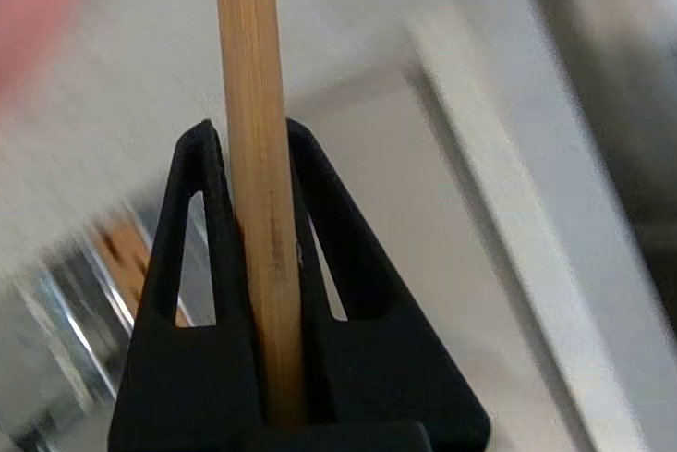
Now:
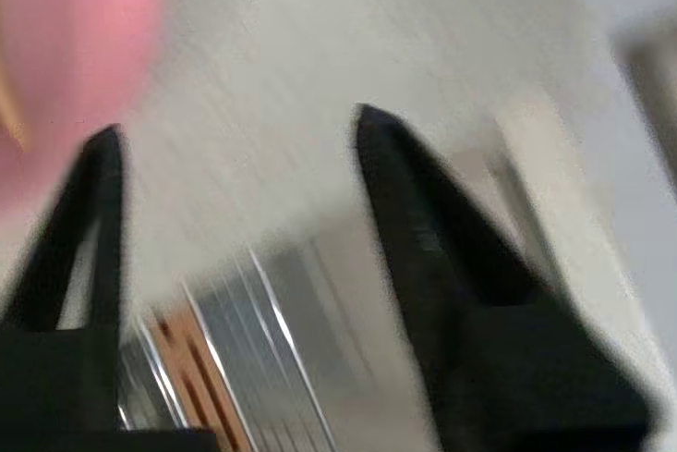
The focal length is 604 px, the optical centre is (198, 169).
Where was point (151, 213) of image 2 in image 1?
[90, 131]
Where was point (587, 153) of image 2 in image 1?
[491, 57]
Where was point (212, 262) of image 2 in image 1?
[151, 173]
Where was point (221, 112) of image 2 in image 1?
[150, 32]
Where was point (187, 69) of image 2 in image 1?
out of view
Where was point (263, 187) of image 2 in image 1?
[194, 101]
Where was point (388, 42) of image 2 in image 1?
out of view
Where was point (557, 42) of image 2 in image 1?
out of view
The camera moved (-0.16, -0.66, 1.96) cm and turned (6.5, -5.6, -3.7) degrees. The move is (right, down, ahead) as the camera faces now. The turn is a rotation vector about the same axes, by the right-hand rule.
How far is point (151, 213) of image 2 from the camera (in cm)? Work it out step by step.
Same point in image 1: (90, 131)
Lens distortion: small
With the camera's turn undone = (90, 131) rotated by (-6.5, 5.6, 3.7) degrees = (151, 195)
Shift in y = 195 − 213 = -18 px
Pixels from centre = 195 − 169 = 26 px
Depth = (focal length × move down − pixels from centre × move ahead) / shift = (604 × (-0.66) − 26 × 1.96) / (-18) = (-398.64 − 50.96) / (-18) = -449.6 / (-18) = 25.0 cm
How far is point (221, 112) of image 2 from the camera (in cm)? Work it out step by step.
Same point in image 1: (150, 32)
Lens distortion: small
With the camera's turn undone = (150, 32) rotated by (-6.5, 5.6, 3.7) degrees = (216, 102)
Shift in y = 102 − 112 = -10 px
Pixels from centre = 102 − 169 = -67 px
Depth = (focal length × move down − pixels from centre × move ahead) / shift = (604 × (-0.66) − (-67) × 1.96) / (-10) = (-398.64 − (-131.32)) / (-10) = -267.32 / (-10) = 26.7 cm
